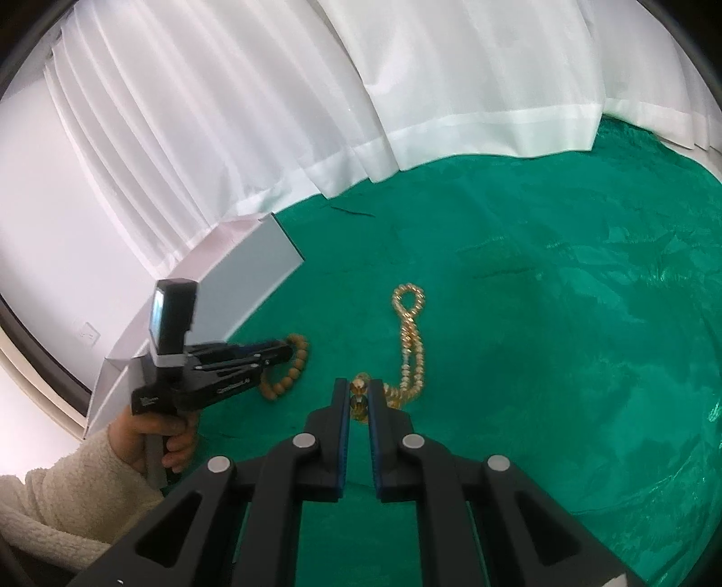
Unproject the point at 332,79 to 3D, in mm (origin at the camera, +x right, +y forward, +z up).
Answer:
(-53, 398, 447)

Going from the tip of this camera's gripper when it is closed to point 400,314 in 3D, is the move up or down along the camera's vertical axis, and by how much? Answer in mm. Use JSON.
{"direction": "up", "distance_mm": 35}

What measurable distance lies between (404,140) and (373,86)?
0.423ft

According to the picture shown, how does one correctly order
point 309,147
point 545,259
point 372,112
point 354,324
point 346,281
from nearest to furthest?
point 545,259 < point 354,324 < point 346,281 < point 372,112 < point 309,147

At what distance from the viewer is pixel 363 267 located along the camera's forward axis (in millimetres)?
339

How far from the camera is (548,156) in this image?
329 mm

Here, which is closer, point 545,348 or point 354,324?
point 545,348

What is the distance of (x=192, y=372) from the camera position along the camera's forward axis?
0.204 m

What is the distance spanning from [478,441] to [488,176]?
373mm

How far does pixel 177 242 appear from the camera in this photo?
940mm

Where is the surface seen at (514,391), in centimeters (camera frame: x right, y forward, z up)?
(10.0, 15.9, -5.1)

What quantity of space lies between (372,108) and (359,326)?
1.466 feet

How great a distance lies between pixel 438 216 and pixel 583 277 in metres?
0.209

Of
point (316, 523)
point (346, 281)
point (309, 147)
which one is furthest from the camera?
point (309, 147)

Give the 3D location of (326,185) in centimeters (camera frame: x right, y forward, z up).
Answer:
(-7.4, 57.6, 28.2)

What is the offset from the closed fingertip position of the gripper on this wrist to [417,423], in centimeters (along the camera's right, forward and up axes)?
(3.8, 4.8, -3.8)

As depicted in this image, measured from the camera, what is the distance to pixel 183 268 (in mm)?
562

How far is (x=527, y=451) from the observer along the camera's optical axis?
12.9 cm

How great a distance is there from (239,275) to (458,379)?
0.322 metres

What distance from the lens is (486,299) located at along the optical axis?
0.220 m

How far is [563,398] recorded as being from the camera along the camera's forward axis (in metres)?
0.137

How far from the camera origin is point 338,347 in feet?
0.865

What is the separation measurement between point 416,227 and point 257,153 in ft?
1.673

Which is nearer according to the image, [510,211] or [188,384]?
[188,384]

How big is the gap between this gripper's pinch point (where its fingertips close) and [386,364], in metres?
0.097

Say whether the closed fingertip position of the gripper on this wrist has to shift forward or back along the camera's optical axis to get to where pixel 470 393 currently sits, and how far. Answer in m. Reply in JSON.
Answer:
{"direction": "forward", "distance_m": 0.045}
